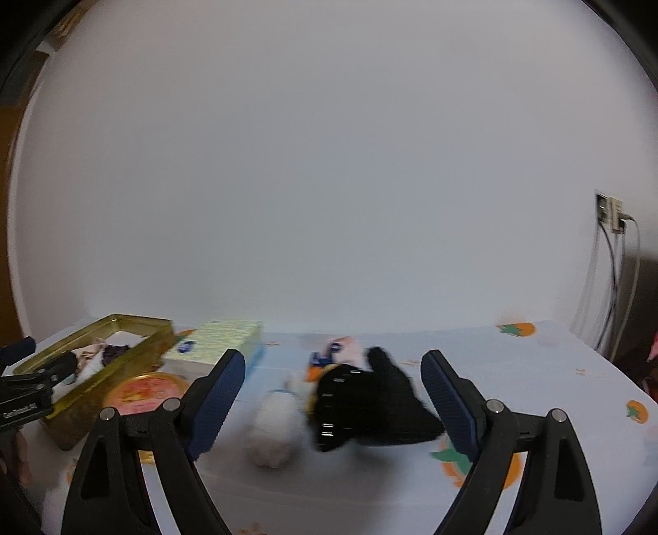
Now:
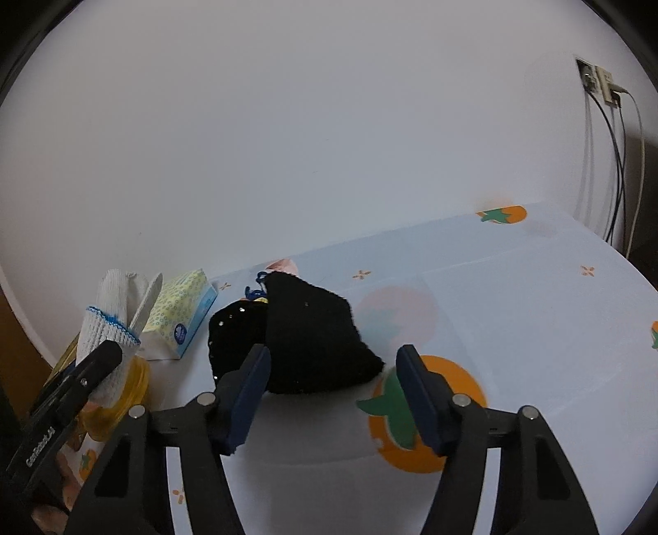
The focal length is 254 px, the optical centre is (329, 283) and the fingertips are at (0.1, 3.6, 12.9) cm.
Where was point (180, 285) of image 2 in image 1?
[241, 330]
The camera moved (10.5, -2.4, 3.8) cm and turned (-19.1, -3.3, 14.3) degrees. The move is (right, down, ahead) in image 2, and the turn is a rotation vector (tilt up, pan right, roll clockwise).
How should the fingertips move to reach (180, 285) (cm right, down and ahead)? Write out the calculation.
Same point in image 1: (241, 330)
Lens distortion: too large to triangulate
Estimated depth ≈ 29.5 cm
Right of the camera ≈ -19.7 cm
Down from the camera ≈ 0.4 cm
Offset = (right, down, depth) − fingertips = (-19.7, 0.4, 29.5) − (0.1, 3.6, 12.9) = (-19.8, -3.2, 16.6) cm
Between the fingers? no
